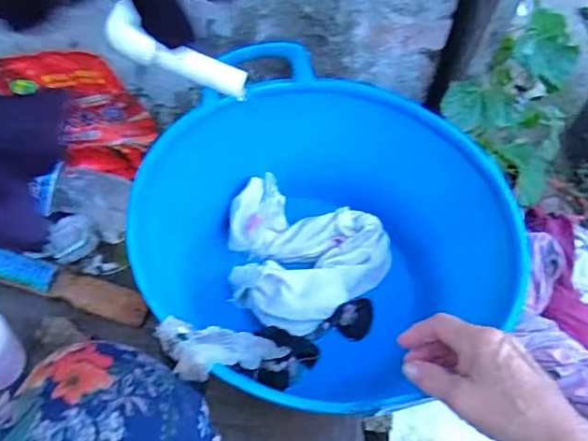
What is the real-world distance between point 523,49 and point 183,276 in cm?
44.9

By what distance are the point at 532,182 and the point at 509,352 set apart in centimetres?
46.7

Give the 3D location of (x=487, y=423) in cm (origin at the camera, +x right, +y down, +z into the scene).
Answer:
(12.3, 13.0, 35.4)

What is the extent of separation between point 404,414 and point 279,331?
17.4 cm

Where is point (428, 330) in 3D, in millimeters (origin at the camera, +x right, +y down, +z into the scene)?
(100, 82, 412)

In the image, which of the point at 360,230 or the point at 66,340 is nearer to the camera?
the point at 66,340

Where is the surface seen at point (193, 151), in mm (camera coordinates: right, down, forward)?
(-118, -81, 636)

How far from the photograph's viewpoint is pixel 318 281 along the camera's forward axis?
632mm

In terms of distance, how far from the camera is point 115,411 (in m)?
0.240

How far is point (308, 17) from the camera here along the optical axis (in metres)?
0.624

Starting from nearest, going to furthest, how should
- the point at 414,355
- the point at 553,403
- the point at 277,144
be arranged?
the point at 553,403 < the point at 414,355 < the point at 277,144

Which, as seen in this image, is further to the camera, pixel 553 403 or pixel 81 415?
pixel 553 403

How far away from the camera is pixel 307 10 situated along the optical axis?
2.027ft

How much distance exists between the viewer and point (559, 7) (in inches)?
48.08

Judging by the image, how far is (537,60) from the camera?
0.595 metres

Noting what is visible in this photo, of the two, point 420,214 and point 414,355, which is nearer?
point 414,355

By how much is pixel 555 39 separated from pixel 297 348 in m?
0.442

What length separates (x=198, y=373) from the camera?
459 millimetres

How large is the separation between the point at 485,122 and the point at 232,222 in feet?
1.102

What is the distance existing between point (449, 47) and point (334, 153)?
188 millimetres

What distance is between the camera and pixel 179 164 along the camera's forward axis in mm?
621

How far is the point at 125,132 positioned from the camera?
2.668 ft

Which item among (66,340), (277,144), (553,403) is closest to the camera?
(553,403)
